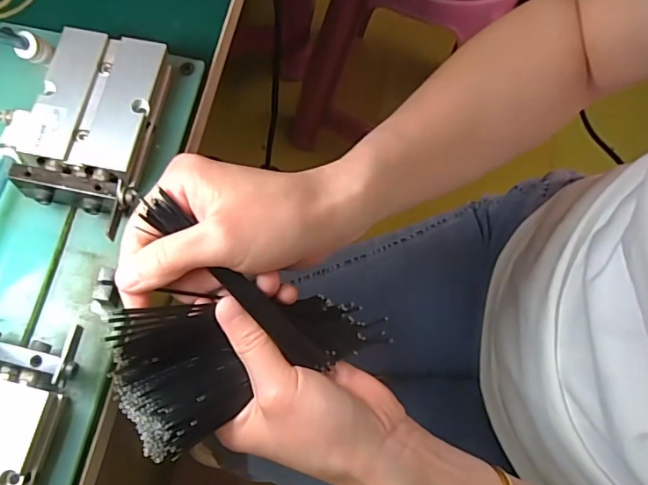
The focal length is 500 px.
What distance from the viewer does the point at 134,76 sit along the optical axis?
0.820ft

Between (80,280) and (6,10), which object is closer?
(80,280)

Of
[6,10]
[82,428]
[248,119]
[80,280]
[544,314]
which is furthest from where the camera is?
[248,119]

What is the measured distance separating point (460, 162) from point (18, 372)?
0.816ft

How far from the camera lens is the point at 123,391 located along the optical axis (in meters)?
0.21

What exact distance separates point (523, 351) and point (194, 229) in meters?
0.27

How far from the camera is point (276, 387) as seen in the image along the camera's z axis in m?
0.21

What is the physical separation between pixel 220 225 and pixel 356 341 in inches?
4.08

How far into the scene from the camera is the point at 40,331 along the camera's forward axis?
214 mm

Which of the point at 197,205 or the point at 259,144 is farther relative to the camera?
the point at 259,144

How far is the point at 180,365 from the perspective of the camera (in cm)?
22.2

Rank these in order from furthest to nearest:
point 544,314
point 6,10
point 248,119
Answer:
point 248,119
point 544,314
point 6,10

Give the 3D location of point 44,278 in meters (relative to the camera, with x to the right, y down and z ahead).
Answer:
(-0.136, 0.017, 0.225)

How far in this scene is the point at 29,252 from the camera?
8.97 inches

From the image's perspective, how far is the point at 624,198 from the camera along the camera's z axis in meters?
0.35

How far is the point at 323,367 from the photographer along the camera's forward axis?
0.777 feet

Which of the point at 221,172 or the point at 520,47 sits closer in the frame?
the point at 221,172

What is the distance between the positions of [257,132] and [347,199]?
0.94m

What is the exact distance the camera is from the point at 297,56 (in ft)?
3.79

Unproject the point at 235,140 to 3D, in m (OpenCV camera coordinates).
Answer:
(-0.204, -0.226, 1.130)

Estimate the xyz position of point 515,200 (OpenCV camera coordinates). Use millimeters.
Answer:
(173, -35, 493)

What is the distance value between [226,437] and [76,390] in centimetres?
7.5

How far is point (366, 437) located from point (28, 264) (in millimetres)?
181
